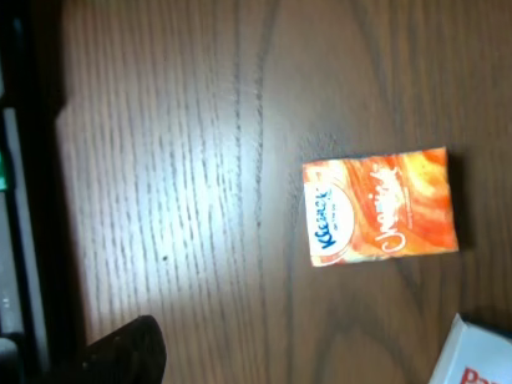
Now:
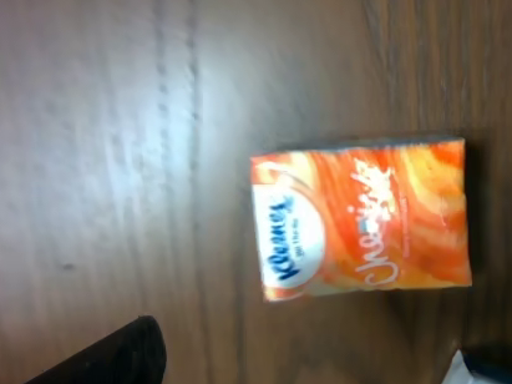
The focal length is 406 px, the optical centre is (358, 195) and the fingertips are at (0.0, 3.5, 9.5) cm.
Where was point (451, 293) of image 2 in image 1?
[448, 266]
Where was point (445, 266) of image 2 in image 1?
[438, 235]
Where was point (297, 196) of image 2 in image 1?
[334, 188]
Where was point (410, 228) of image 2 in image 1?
[411, 208]
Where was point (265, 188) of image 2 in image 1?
[313, 184]
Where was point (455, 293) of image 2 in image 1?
[452, 266]
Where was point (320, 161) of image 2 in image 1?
[349, 165]
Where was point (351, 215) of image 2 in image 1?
[371, 200]
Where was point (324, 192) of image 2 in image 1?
[352, 185]
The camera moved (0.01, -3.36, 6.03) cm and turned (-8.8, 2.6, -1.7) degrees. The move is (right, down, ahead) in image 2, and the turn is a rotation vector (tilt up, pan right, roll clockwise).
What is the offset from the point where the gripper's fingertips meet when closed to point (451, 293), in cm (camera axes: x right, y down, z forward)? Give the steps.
In image 1: (448, 266)
Lens distortion: small
Corrected for the turn = (448, 266) rotated by (8.8, -2.6, 1.7) degrees = (426, 205)
Parallax in y = 205 − 293 = -88 px
Pixels from centre = 205 − 195 = 10 px
Depth = (focal length × move down − pixels from centre × move ahead) ÷ parallax = (406 × (-3.36) − 10 × 6.03) ÷ (-88) = (-1364.16 − 60.3) ÷ (-88) = -1424.46 ÷ (-88) = 16.2 cm
Right of the camera = (x − centre x) × depth ÷ focal length = (451 − 358) × 16.2 ÷ 406 = 3.7 cm
Down from the camera = (y − centre y) × depth ÷ focal length = (293 − 195) × 16.2 ÷ 406 = 3.9 cm
Offset = (right, down, depth) − fingertips = (3.7, 3.9, 16.2) − (0.0, 3.5, 9.5) = (3.7, 0.4, 6.7) cm
Would closing now pinch that exact spot? no
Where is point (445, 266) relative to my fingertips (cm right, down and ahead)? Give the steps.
In image 1: (438, 235)
Lens distortion: small
Corrected for the turn = (438, 235) rotated by (8.8, -2.6, 1.7) degrees = (418, 174)
Parallax in y = 174 − 266 = -92 px
Pixels from centre = 174 − 195 = -21 px
Depth = (focal length × move down − pixels from centre × move ahead) ÷ parallax = (406 × (-3.36) − (-21) × 6.03) ÷ (-92) = (-1364.16 − (-126.63)) ÷ (-92) = -1237.53 ÷ (-92) = 13.5 cm
Right of the camera = (x − centre x) × depth ÷ focal length = (445 − 358) × 13.5 ÷ 406 = 2.9 cm
Down from the camera = (y − centre y) × depth ÷ focal length = (266 − 195) × 13.5 ÷ 406 = 2.4 cm
Offset = (right, down, depth) − fingertips = (2.9, 2.4, 13.5) − (0.0, 3.5, 9.5) = (2.9, -1.1, 4.0) cm
Would closing now pinch that exact spot? no
